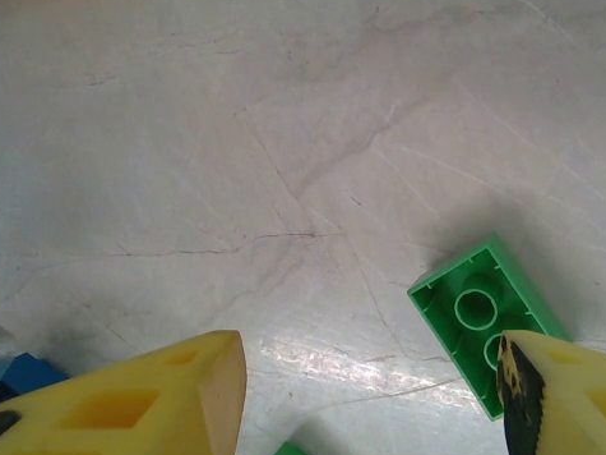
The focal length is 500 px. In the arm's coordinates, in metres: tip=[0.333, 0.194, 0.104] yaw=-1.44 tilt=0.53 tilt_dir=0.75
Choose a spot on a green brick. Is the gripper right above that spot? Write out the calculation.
Green brick: pixel (490, 321)
Where the gripper would land: (442, 269)
Offset right in the picture ≈ 0.015 m
Offset up in the picture ≈ -0.015 m
Picture right, in the arm's axes = (cos(yaw), sin(yaw)) = (cos(-1.44), sin(-1.44)) = (0.130, -0.991)
Picture up, in the arm's axes = (-sin(yaw), cos(yaw)) = (0.991, 0.130)
Move = offset right × picture right + offset up × picture up = 0.015 × (0.130, -0.991) + (-0.015) × (0.991, 0.130) = (-0.013, -0.017) m
Target = tip + move = (0.333, 0.194) + (-0.013, -0.017) = (0.320, 0.177) m
Distance to move = √((-0.013)² + (-0.017)²) = 0.021 m
Lined up (within 0.02 m)? 0.021 ≥ 0.02, so no
